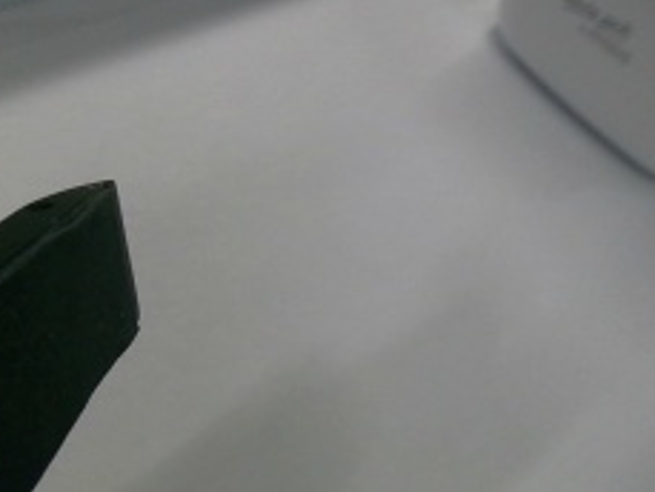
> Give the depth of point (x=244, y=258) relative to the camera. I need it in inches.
I'd say 6.4 in.
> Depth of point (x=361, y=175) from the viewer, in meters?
Maybe 0.183 m.
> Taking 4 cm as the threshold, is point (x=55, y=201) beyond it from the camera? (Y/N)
Y.
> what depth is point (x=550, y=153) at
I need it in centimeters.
The camera is 19.6 cm from point (x=550, y=153).
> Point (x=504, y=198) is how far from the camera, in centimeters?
It's about 18.3 cm away.
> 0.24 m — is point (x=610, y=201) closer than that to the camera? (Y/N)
Y.
